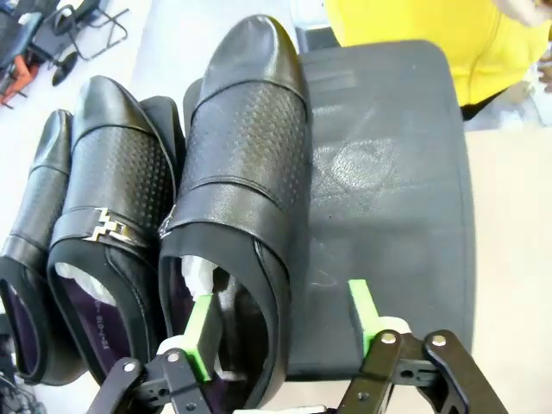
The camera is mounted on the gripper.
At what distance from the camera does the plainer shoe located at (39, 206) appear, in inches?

~8.9 in

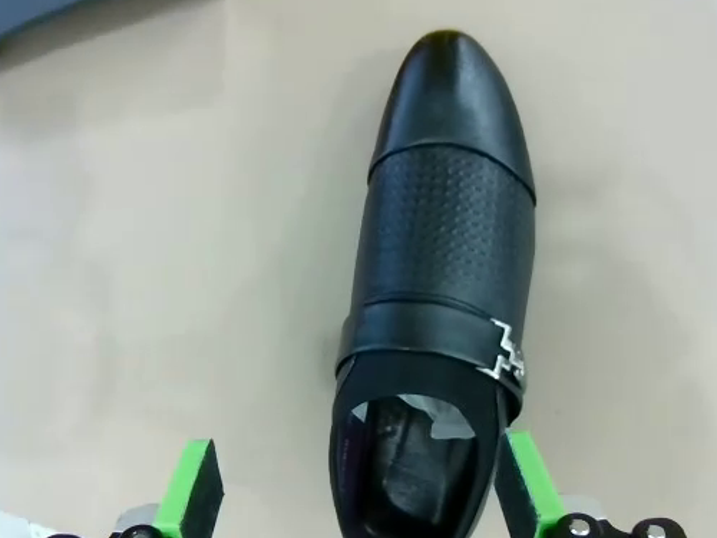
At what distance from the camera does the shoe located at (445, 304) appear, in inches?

~8.3 in

